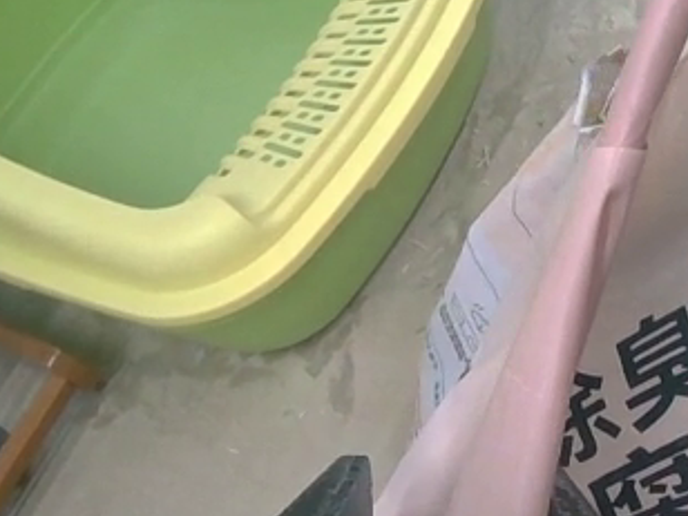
[request] Would you say pixel (x=112, y=79) or pixel (x=320, y=204) is farther from the camera?
[reply] pixel (x=112, y=79)
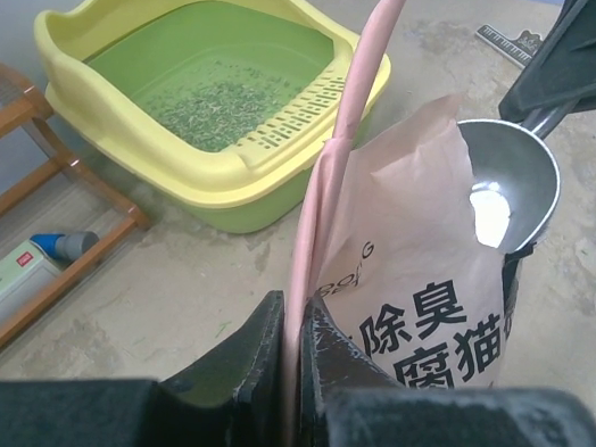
[request] Would you say pixel (x=503, y=112) or pixel (x=321, y=40) is farther from the camera?
[reply] pixel (x=321, y=40)
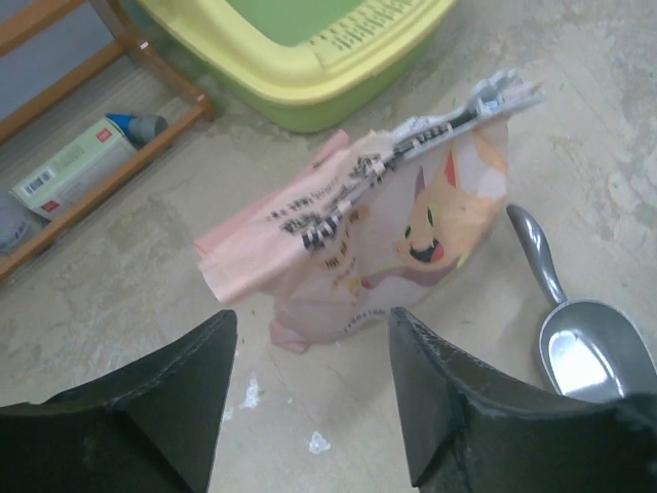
[request] Would you say pixel (x=136, y=167) or pixel (x=341, y=14) is farther from the camera?
[reply] pixel (x=341, y=14)
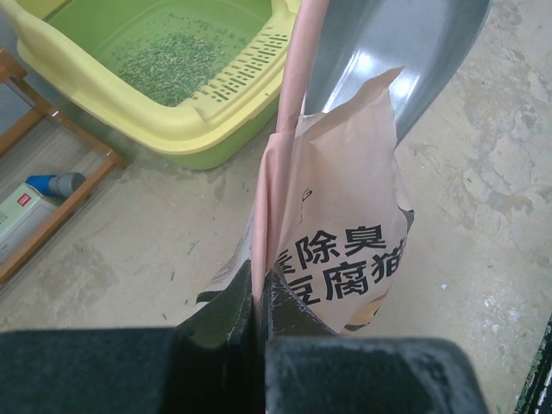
[request] Would you say pixel (x=84, y=166) or pixel (x=366, y=116) is farther from the camera?
[reply] pixel (x=84, y=166)
